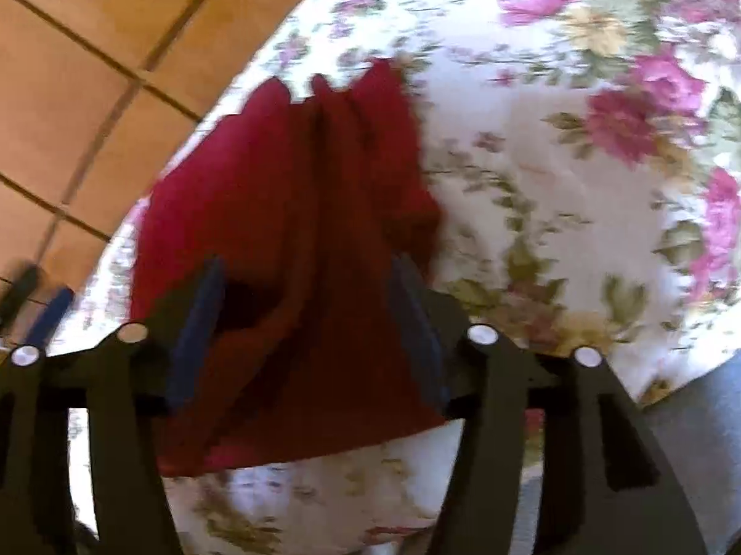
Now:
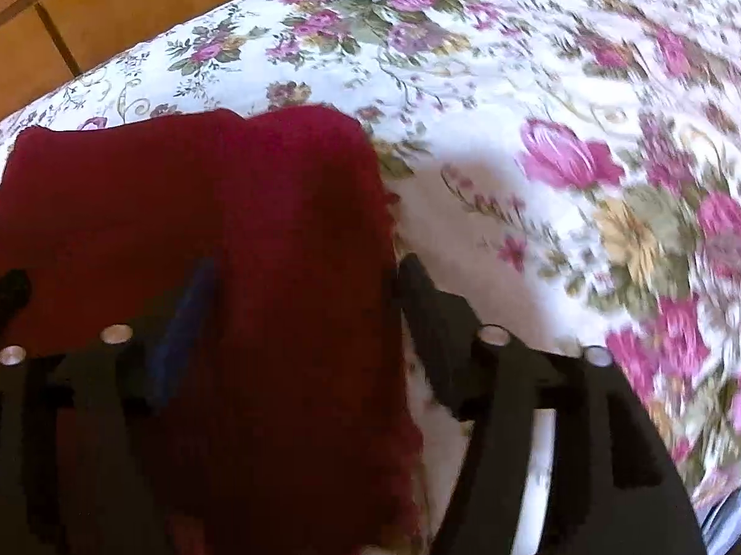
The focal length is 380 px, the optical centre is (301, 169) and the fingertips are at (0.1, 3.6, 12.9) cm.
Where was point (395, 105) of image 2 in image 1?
[413, 29]
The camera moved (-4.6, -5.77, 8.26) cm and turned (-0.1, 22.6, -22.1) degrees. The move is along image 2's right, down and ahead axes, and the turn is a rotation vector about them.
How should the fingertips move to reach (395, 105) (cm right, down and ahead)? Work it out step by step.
Match in image 1: (413, 29)
Lens distortion: too large to triangulate
Estimated depth ≈ 23.5 cm
Right of the camera ≈ 6.0 cm
Down from the camera ≈ -4.1 cm
Offset = (right, down, depth) - fingertips = (6.0, -4.1, 23.5) - (0.1, 3.6, 12.9) = (5.9, -7.7, 10.6) cm
Between the fingers? no
